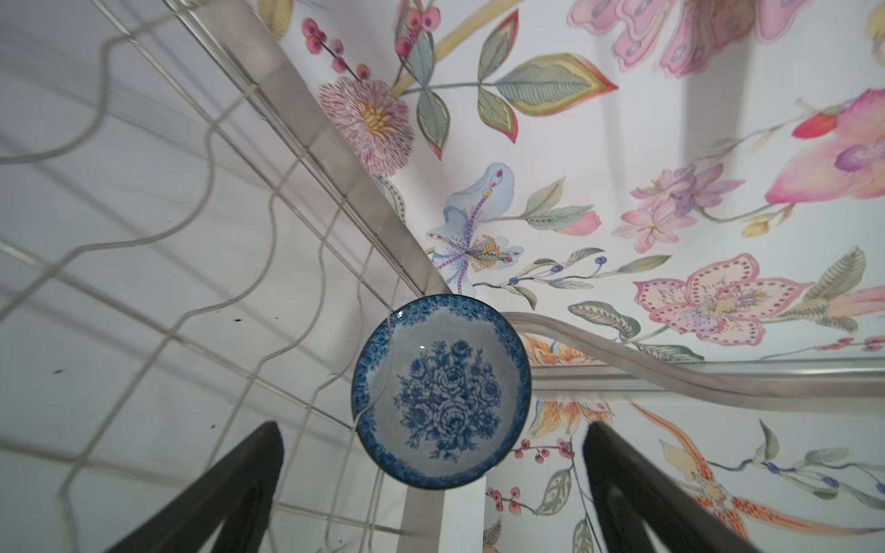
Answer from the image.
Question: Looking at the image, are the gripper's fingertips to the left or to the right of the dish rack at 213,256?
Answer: right

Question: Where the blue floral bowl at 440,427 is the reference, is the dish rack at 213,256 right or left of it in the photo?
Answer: left

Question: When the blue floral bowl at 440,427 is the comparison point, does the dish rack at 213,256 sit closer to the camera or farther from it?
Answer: closer

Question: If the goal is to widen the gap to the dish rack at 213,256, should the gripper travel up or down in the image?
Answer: down

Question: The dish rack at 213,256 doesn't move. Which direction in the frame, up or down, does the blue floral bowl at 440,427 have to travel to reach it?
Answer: up

